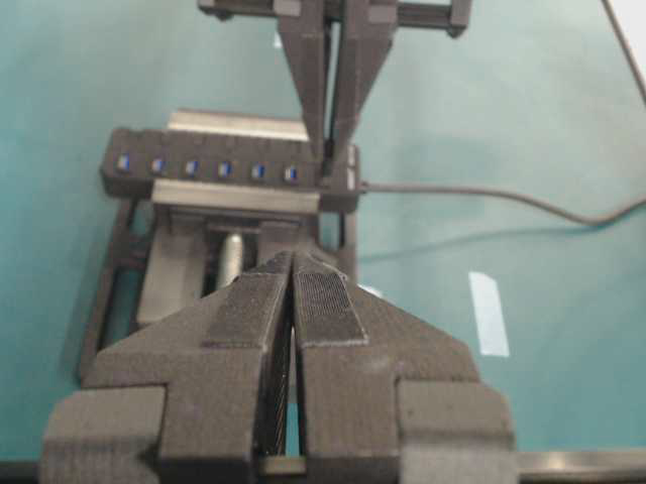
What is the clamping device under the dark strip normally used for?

Holding objects firmly in place

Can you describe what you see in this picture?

Dark gripper fingers reach over a teal surface where a vise holds a dark strip with a row of blue ports and a cable running off to the right, while another gripper touches the strip near its cable end.

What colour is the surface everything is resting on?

Teal green

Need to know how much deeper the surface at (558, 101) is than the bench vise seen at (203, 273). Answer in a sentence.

The depth of the surface at (558, 101) exceeds that of the bench vise seen at (203, 273) by 15.8 centimetres.

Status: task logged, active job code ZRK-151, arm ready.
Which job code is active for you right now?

ZRK-151

